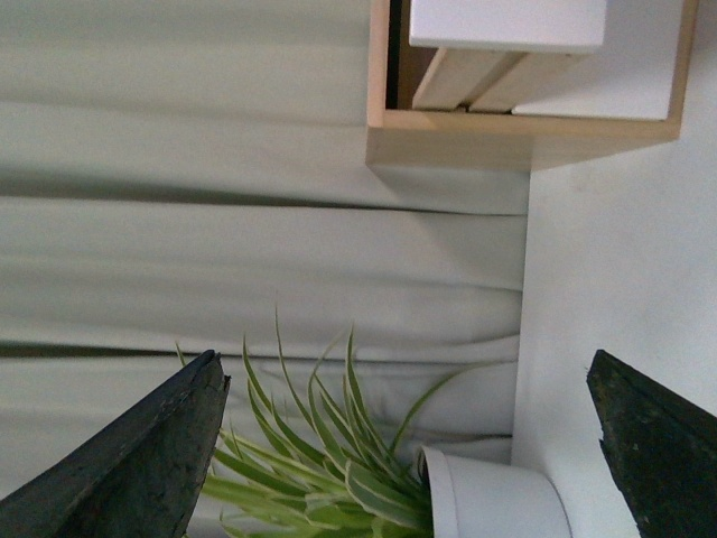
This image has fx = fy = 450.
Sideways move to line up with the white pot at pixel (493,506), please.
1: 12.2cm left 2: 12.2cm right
2
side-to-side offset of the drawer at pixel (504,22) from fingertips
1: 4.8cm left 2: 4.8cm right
2
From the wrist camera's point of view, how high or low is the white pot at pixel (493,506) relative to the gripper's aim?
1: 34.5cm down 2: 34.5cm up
1
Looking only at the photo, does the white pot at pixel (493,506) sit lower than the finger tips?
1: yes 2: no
1
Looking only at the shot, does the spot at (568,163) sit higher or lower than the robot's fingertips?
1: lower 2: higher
2
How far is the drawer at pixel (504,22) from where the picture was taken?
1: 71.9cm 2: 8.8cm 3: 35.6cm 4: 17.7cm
4
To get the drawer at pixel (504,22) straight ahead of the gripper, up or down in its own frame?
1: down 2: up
2
